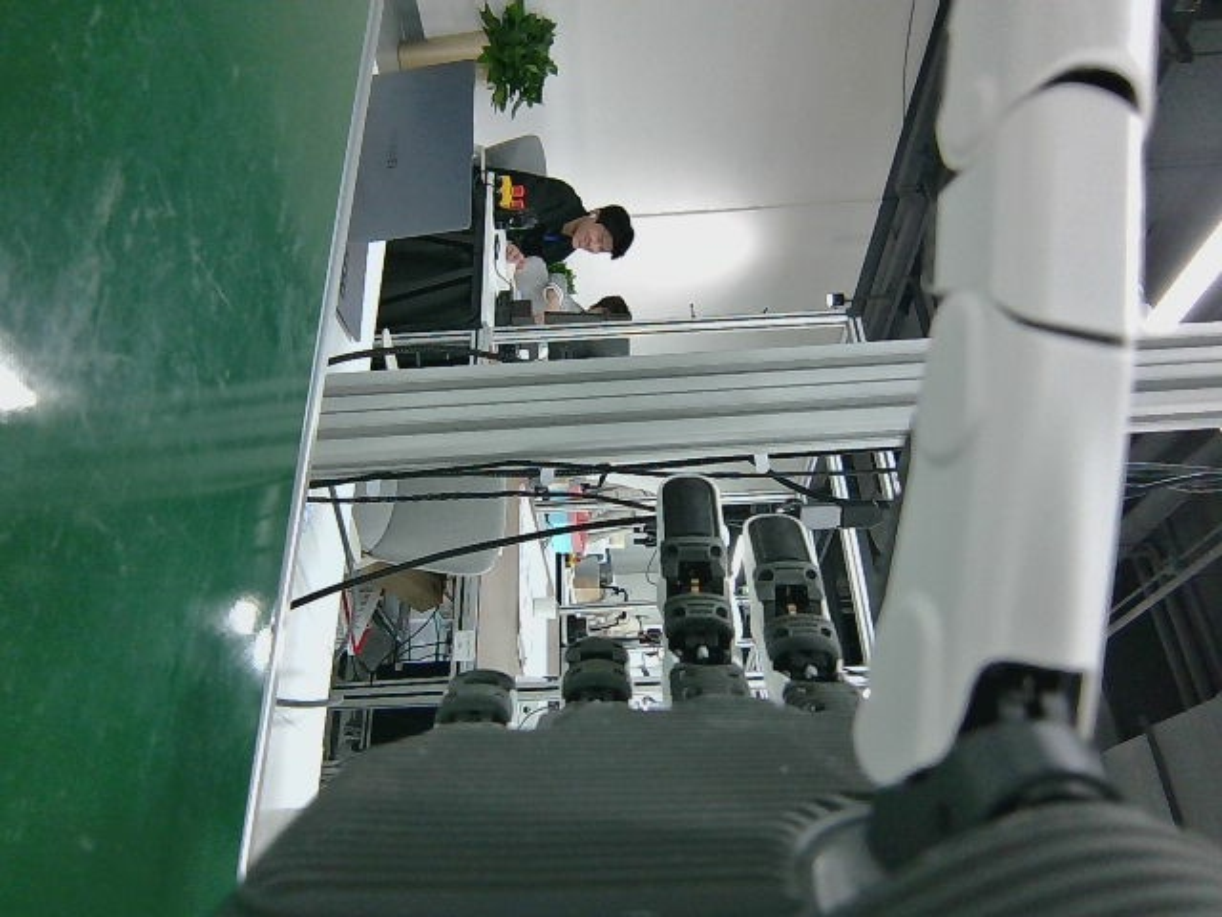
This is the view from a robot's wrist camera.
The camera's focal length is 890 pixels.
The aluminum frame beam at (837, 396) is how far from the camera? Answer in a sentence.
Along the camera's viewing axis, the aluminum frame beam at (837, 396) is 54.4 centimetres out.
